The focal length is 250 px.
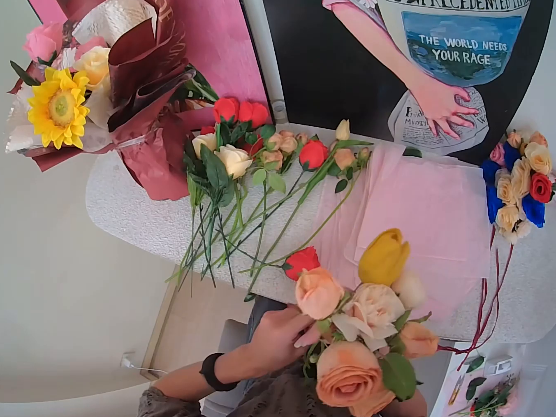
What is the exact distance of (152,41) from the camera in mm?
231

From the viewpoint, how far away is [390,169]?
416mm

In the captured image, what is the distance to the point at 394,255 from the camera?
0.153m

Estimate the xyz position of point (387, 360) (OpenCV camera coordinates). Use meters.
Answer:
(0.077, 0.101, 0.136)

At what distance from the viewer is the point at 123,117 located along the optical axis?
244 millimetres

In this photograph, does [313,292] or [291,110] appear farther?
[291,110]

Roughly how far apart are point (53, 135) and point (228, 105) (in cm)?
33.3

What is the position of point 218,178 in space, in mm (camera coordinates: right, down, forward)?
(-102, -51, 422)

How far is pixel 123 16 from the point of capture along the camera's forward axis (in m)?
0.207

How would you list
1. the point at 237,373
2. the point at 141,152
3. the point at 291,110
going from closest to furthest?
the point at 237,373 < the point at 141,152 < the point at 291,110

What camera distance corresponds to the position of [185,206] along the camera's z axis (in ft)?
1.657

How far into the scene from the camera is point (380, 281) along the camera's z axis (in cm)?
15.9

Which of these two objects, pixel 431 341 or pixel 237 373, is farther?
pixel 237 373

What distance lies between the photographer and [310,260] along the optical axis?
0.369 meters

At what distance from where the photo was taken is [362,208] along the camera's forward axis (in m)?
0.404

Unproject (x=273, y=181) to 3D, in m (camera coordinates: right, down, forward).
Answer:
(-0.008, -0.048, 0.451)

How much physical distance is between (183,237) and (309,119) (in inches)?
14.24

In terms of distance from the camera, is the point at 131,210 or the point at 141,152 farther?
the point at 131,210

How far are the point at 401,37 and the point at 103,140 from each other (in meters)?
0.461

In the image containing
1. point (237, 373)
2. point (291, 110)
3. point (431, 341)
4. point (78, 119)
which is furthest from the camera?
point (291, 110)

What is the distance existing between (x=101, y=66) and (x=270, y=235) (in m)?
0.374

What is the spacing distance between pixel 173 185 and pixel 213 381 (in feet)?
1.191

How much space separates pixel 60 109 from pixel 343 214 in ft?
1.483
